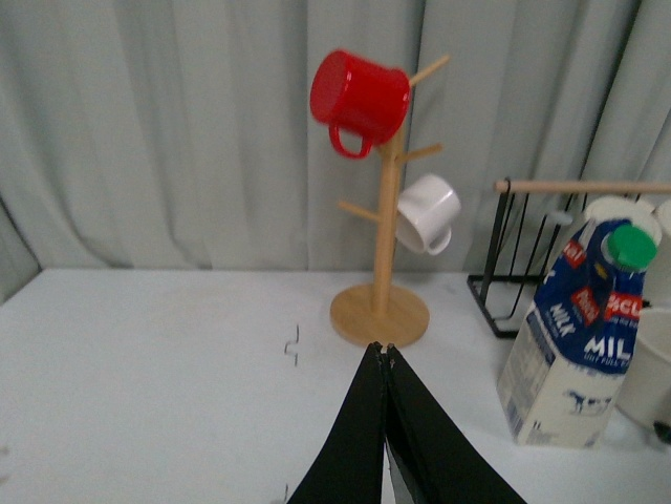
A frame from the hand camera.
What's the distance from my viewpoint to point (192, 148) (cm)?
Around 49.9 centimeters.

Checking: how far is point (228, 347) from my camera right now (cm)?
Around 48.6 centimeters.

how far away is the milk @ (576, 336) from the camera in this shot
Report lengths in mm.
Around 312 millimeters.

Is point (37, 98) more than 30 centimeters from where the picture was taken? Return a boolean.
True

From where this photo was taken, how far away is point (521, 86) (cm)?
Around 48.2 centimeters.

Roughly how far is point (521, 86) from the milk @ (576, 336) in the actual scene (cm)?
Around 31.1 centimeters.

